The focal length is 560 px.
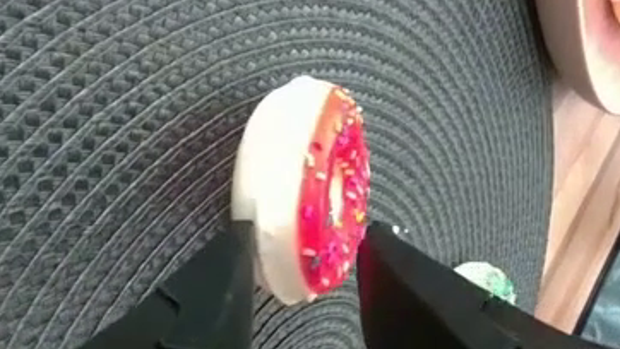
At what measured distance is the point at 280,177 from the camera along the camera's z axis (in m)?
0.105

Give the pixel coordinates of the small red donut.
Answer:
(309, 190)

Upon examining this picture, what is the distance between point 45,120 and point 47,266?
0.028 m

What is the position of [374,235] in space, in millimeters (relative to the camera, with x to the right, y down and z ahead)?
(11, 10, 97)

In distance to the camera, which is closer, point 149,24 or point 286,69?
point 149,24

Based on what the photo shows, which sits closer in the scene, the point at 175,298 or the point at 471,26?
the point at 175,298

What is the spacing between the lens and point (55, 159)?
9.8 cm

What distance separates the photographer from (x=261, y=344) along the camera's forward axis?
0.151m

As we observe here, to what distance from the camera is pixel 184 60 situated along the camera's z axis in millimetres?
114

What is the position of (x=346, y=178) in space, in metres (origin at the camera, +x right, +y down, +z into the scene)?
(0.007, 0.001, 0.118)

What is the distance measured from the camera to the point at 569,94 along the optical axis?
293mm

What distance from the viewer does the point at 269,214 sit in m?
0.104

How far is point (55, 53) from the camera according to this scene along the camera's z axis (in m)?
0.093

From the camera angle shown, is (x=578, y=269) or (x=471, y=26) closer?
(x=471, y=26)

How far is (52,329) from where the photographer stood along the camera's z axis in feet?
0.342

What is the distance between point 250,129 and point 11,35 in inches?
1.85

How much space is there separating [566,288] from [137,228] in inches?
12.65
